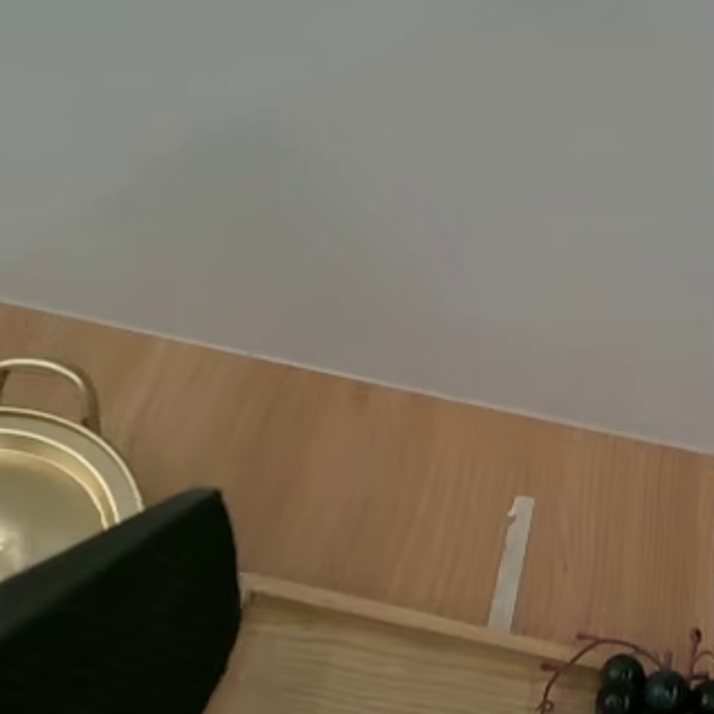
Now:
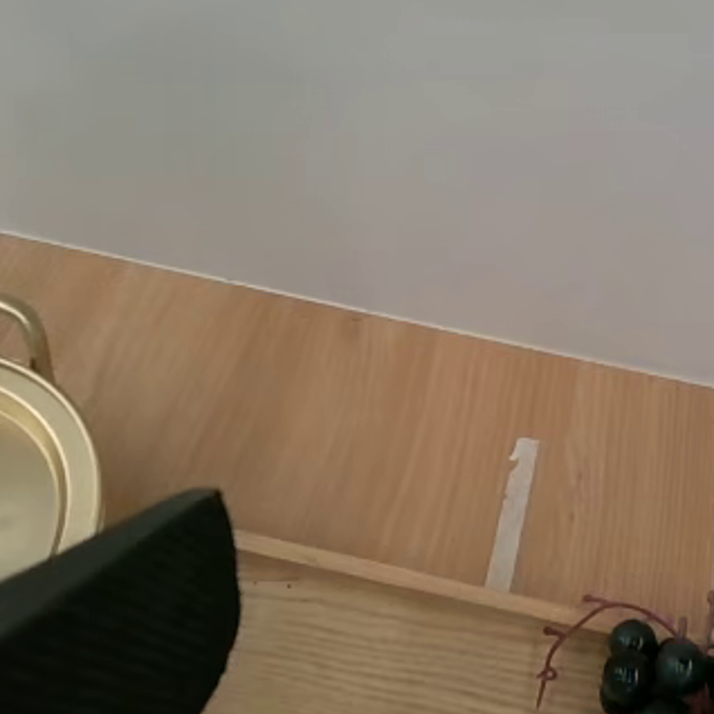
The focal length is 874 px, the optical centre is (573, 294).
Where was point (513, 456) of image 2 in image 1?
[511, 513]
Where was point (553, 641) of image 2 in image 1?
[549, 676]
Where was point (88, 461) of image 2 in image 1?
[134, 504]
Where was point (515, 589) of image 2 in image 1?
[514, 631]
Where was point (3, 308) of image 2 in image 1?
[61, 372]
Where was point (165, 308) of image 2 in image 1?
[192, 379]
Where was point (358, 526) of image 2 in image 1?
[369, 575]
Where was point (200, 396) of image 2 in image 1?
[225, 457]
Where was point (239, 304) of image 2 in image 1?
[260, 375]
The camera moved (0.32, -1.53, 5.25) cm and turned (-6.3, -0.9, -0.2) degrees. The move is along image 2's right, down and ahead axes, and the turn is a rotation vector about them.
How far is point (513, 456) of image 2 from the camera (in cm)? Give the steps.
Same point in image 1: (511, 513)
Lens distortion: small
Corrected for the turn = (511, 513) rotated by (6.3, 0.9, 0.2) degrees = (525, 413)
Shift in y = 413 − 456 = -43 px
Pixels from centre = 413 − 294 = 119 px
Depth = (focal length × move down − pixels from centre × move ahead) ÷ shift = (874 × (-1.53) − 119 × 5.25) ÷ (-43) = (-1337.22 − 624.75) ÷ (-43) = -1961.97 ÷ (-43) = 45.6 cm
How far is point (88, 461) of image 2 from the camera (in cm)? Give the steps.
Same point in image 1: (134, 504)
Lens distortion: small
Corrected for the turn = (134, 504) rotated by (6.3, 0.9, 0.2) degrees = (159, 402)
Shift in x = 159 − 88 = 71 px
Pixels from centre = 159 − 573 = -414 px
Depth = (focal length × move right − pixels from centre × move ahead) ÷ shift = (874 × 0.32 − (-414) × 5.25) ÷ 71 = (279.68 − (-2173.5)) ÷ 71 = 2453.18 ÷ 71 = 34.6 cm
